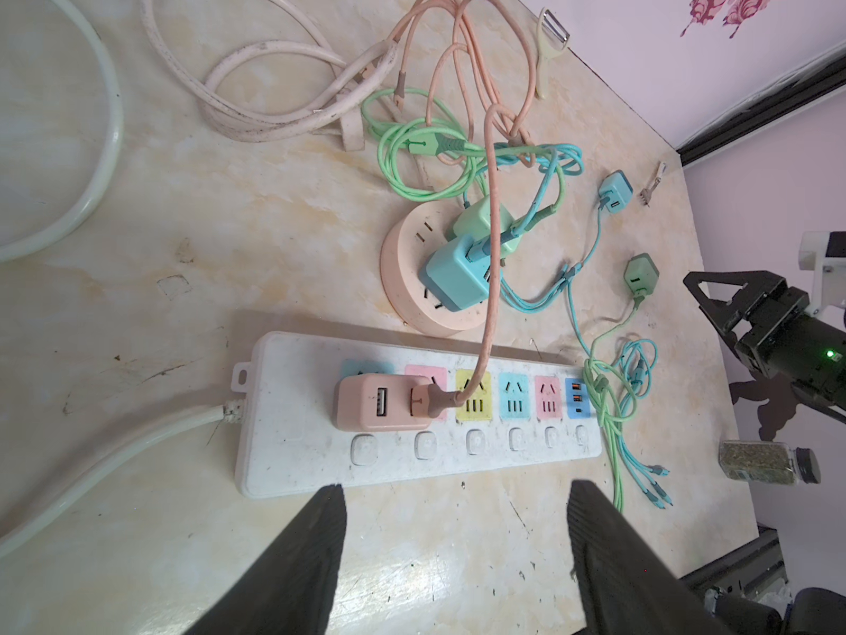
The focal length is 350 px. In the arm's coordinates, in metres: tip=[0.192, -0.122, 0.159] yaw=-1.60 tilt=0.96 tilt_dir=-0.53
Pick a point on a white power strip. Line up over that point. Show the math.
White power strip: at (292, 428)
Spot straight below the gripper: (305, 467)
Offset right in the image: about -0.017 m
Offset up in the image: about 0.021 m
Image right, in the arm's axes = (cos(yaw), sin(yaw)) = (cos(-1.60), sin(-1.60)) = (-0.029, -1.000)
Image up, in the arm's axes = (-sin(yaw), cos(yaw)) = (1.000, -0.029)
Move = offset right * image right + offset up * image up = -0.017 * (-0.029, -1.000) + 0.021 * (1.000, -0.029) = (0.021, 0.016) m
Goal = tip + move = (0.192, -0.122) + (0.021, 0.016) = (0.213, -0.106) m
Distance to move = sqrt(0.021^2 + 0.016^2) = 0.026 m
Lined up before moving (within 0.02 m)? 0.026 >= 0.02, so no
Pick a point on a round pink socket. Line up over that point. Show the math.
Round pink socket: at (408, 275)
Spot straight below the gripper: (305, 467)
Offset right in the image: about 0.048 m
Offset up in the image: about 0.118 m
Image right, in the arm's axes = (cos(yaw), sin(yaw)) = (cos(-1.60), sin(-1.60)) = (-0.029, -1.000)
Image up, in the arm's axes = (-sin(yaw), cos(yaw)) = (1.000, -0.029)
Move = offset right * image right + offset up * image up = 0.048 * (-0.029, -1.000) + 0.118 * (1.000, -0.029) = (0.117, -0.051) m
Goal = tip + move = (0.192, -0.122) + (0.117, -0.051) = (0.309, -0.173) m
Distance to move = sqrt(0.117^2 + (-0.051)^2) = 0.128 m
Lined up before moving (within 0.02 m)? 0.128 >= 0.02, so no
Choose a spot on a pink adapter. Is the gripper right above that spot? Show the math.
Pink adapter: at (381, 404)
Spot straight below the gripper: (305, 467)
Offset right in the image: about 0.013 m
Offset up in the image: about 0.030 m
Image right, in the arm's axes = (cos(yaw), sin(yaw)) = (cos(-1.60), sin(-1.60)) = (-0.029, -1.000)
Image up, in the arm's axes = (-sin(yaw), cos(yaw)) = (1.000, -0.029)
Move = offset right * image right + offset up * image up = 0.013 * (-0.029, -1.000) + 0.030 * (1.000, -0.029) = (0.030, -0.014) m
Goal = tip + move = (0.192, -0.122) + (0.030, -0.014) = (0.222, -0.136) m
Distance to move = sqrt(0.030^2 + (-0.014)^2) = 0.033 m
Lined up (within 0.02 m)? 0.033 >= 0.02, so no
